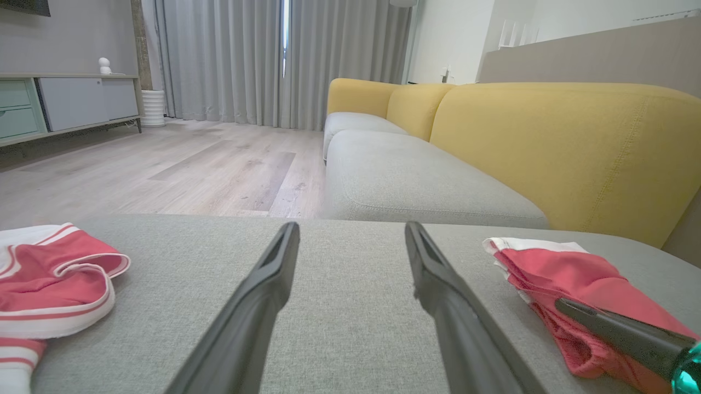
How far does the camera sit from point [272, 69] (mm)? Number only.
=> 3294
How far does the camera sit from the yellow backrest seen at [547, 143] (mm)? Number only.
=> 761
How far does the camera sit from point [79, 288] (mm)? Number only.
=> 209
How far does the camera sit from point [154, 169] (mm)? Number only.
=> 1610
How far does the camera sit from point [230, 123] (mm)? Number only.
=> 3367
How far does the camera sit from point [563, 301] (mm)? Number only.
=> 217
